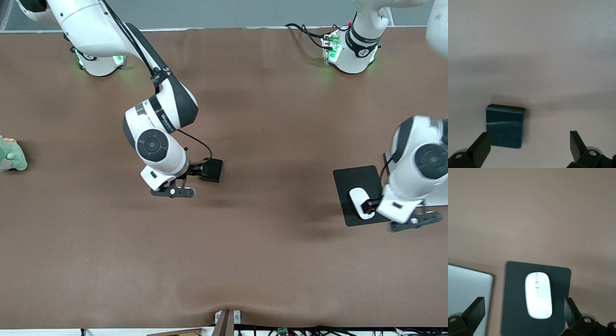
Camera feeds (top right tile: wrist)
For this frame, decide whether the end effector is aligned with the phone located at 505,126 to within 40 mm. Yes or no? No
How far does the hand need to go straight ahead to be even with the phone located at 505,126? I need it in millimeters. 85 mm
